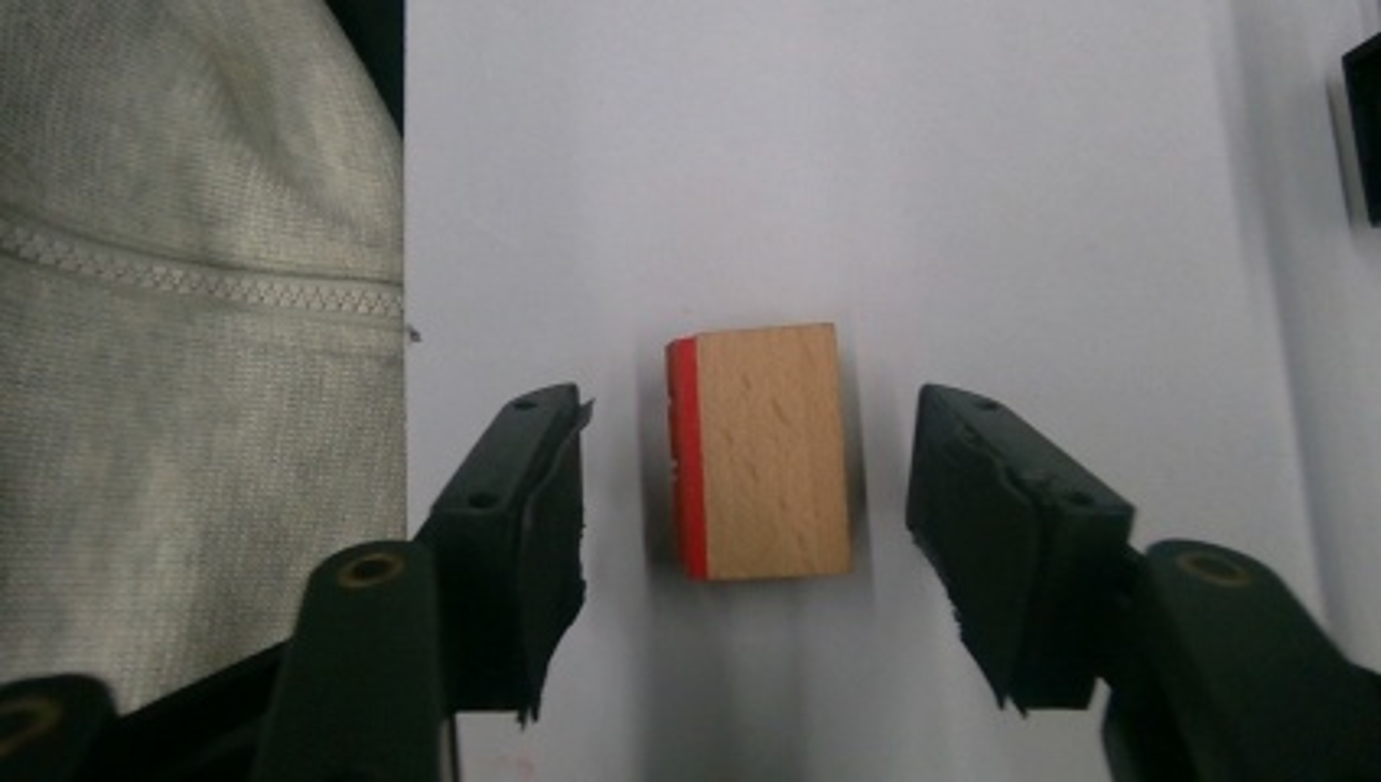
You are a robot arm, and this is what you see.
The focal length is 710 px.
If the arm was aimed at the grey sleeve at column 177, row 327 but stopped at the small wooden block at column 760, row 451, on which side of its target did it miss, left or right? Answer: right
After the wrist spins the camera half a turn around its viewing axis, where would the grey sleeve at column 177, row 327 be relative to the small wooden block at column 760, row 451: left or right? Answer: right
